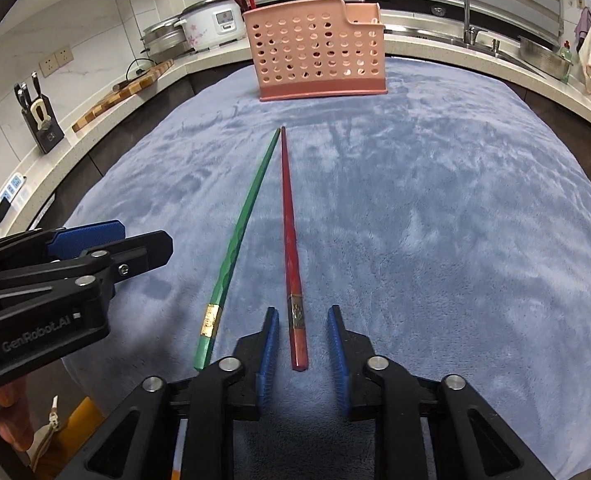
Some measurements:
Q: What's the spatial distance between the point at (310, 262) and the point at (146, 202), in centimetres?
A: About 18.6 centimetres
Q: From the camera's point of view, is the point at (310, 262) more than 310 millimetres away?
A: No
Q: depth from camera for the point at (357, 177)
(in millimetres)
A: About 195 millimetres
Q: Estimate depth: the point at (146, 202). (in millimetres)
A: About 229 millimetres
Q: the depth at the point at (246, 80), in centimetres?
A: About 46.6 centimetres
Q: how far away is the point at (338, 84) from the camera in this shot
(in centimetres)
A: About 30.1 centimetres
